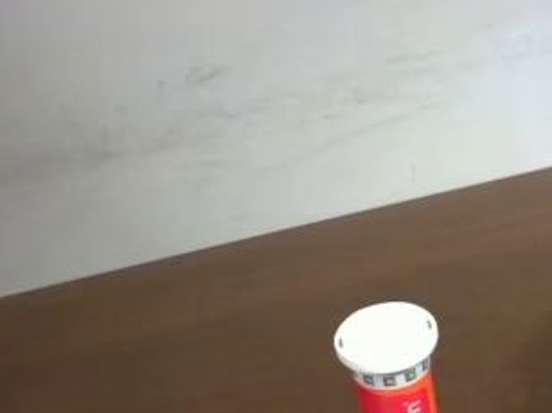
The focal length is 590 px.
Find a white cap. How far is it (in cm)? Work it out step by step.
Position in the image: (387, 336)
Edges: (335, 338), (437, 338)
Span in pixels = 437 - 335 = 102 px
Real span ~ 3.2 cm
Distance from the camera = focal length * real span / span in pixels = 590 * 3.2 / 102 = 18.5 cm
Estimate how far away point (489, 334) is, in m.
0.400
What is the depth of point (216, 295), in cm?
53.0
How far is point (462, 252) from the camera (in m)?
0.507
